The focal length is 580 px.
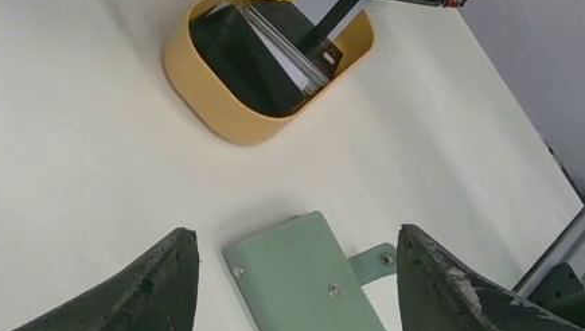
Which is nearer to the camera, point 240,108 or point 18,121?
point 18,121

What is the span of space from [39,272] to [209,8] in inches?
8.37

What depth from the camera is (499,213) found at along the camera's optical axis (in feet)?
1.828

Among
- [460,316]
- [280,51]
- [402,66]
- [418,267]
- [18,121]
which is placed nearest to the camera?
[460,316]

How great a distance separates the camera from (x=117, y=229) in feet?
1.082

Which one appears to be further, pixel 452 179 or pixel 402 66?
pixel 402 66

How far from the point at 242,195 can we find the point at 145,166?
6.8 centimetres

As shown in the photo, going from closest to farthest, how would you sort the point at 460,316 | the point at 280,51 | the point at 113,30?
the point at 460,316 < the point at 113,30 < the point at 280,51

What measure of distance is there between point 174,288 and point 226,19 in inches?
12.55

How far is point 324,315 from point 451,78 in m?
0.351

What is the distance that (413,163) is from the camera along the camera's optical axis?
1.682 feet

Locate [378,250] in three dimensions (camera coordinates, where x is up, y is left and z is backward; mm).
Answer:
(-59, -60, -403)

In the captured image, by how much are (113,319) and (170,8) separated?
0.373 metres

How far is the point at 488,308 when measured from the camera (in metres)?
0.090

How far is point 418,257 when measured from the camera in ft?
0.391

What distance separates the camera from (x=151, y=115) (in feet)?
1.236

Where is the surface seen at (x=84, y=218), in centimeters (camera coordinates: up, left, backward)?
(-2.9, 11.5, -32.2)

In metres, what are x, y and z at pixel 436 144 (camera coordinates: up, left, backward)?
(0.020, -0.136, -0.546)

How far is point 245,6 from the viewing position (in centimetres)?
43.2

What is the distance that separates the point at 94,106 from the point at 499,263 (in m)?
0.371

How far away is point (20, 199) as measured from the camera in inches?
12.07

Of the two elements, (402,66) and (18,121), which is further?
(402,66)

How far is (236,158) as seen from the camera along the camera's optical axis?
15.80 inches
